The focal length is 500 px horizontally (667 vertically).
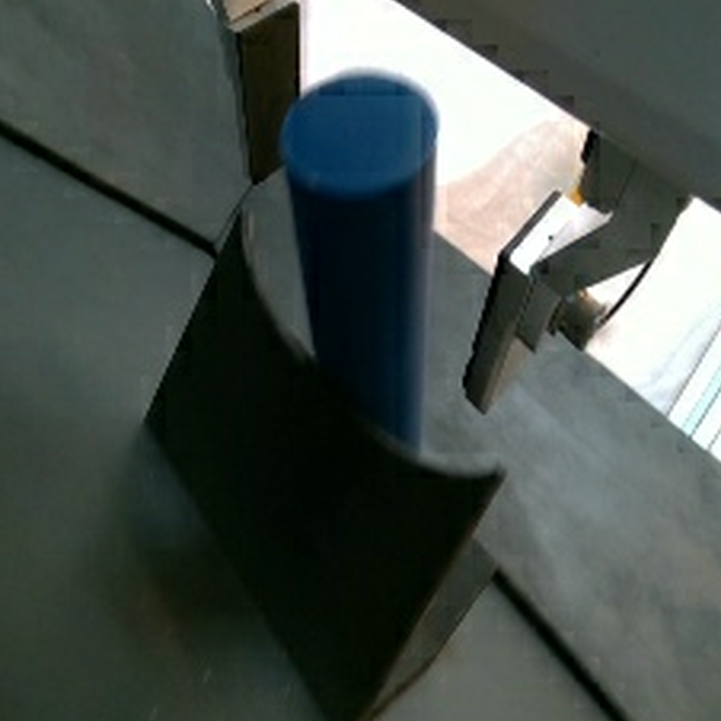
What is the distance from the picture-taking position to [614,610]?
33.6 cm

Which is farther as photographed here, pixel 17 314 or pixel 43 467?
pixel 17 314

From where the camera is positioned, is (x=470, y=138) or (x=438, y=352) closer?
(x=438, y=352)

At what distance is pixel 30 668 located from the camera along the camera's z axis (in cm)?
9.8

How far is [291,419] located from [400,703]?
8.3 cm

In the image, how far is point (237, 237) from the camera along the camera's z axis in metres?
0.186

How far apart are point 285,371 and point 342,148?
0.217ft

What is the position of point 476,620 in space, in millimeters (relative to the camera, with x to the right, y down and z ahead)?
(64, 107, 278)

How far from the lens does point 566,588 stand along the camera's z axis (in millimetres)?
342

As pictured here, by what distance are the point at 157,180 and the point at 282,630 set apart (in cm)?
38.2

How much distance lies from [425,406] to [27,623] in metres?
0.334

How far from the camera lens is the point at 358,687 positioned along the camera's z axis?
14.4 cm

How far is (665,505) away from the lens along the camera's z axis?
1.254 ft

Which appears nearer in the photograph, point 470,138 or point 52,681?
point 52,681

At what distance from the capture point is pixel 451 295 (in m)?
0.490

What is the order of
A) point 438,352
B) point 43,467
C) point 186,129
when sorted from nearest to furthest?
point 43,467
point 438,352
point 186,129

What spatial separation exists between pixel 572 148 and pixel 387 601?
549mm

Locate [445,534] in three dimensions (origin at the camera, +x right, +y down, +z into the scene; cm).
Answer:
(2.3, 3.6, 13.9)

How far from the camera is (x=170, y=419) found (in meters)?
0.191

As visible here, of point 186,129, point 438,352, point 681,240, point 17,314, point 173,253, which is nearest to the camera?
point 17,314

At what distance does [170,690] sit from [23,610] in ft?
0.117

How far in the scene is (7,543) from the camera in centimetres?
11.5

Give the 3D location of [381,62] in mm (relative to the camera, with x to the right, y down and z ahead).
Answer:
(29, -320, 711)
